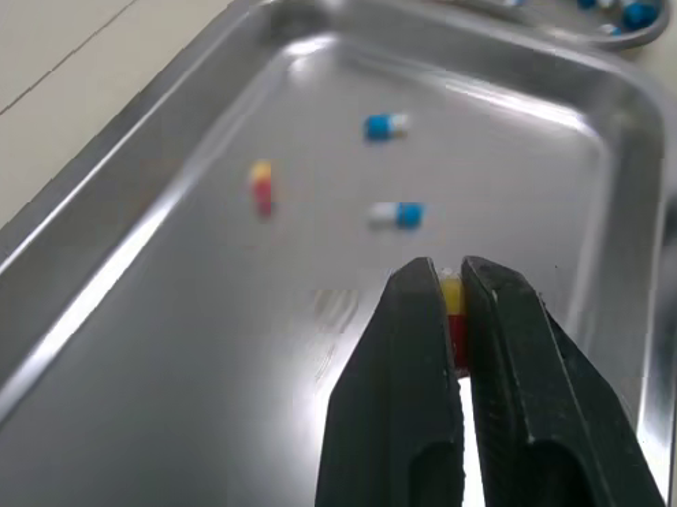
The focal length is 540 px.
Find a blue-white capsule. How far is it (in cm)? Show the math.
Pixel: (385, 213)
Endpoints: (368, 215), (421, 215)
Size in the image = 421 - 368 = 53 px
Real size ≈ 2.1 cm
Depth = focal length * real size / size in the image = 540 * 2.1 / 53 = 21.4 cm
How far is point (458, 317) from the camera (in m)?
0.092
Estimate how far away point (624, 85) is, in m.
0.233
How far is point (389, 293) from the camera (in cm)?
8.4
